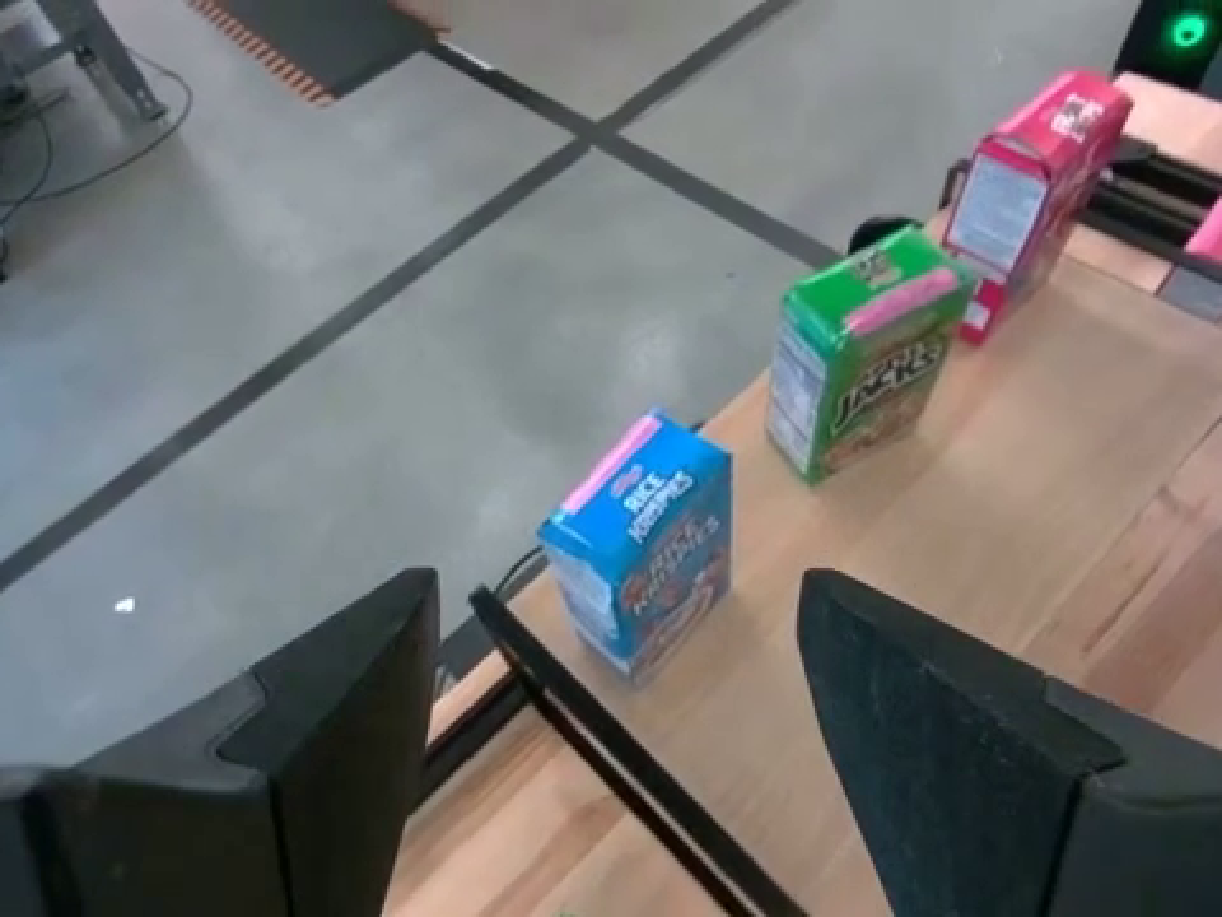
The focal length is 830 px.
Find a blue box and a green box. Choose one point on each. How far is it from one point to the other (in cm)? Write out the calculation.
Blue box: at (642, 541), depth ≈ 31.0 cm
Green box: at (864, 383), depth ≈ 38.4 cm
Difference across the image ≈ 13.0 cm
Depth difference = 38.4 - 31.0 = 7.4 cm
Straight-line distance = √(difference across the image² + depth difference²) = √(13.0² + 7.4²) = 15.0 cm
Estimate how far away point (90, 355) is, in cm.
213.3
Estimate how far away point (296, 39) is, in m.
2.81
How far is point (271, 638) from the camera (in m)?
1.61
